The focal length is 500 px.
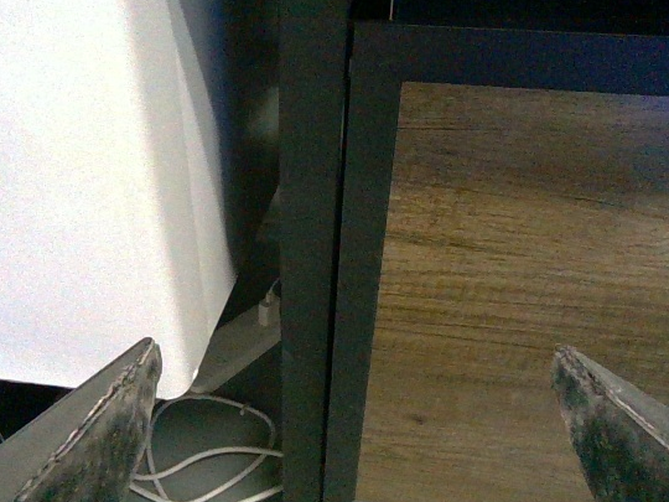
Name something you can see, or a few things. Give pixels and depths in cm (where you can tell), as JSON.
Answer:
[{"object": "white sheet", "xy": [53, 165], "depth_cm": 23.7}, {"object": "black post", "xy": [314, 237]}, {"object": "white cable", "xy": [211, 454]}]

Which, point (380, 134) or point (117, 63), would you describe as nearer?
point (117, 63)

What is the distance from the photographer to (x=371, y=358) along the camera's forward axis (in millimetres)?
403

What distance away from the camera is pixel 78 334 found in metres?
0.290

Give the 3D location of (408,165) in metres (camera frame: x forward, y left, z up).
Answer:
(0.307, -0.045, 0.053)

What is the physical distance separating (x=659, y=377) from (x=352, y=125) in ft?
1.019

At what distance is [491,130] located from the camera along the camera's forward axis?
0.293 meters

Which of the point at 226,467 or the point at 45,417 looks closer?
the point at 45,417

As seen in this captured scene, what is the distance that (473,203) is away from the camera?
321mm

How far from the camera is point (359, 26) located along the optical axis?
258mm

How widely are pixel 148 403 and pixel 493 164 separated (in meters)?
0.264

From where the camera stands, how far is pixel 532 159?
0.993ft

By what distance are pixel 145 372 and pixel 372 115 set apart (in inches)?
8.93

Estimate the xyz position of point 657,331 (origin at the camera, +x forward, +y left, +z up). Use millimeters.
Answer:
(368, -235, -59)

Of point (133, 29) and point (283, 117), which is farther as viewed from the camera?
point (283, 117)

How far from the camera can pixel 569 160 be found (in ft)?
0.992

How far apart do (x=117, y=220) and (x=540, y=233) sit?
26.1cm

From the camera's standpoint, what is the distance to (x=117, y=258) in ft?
0.862
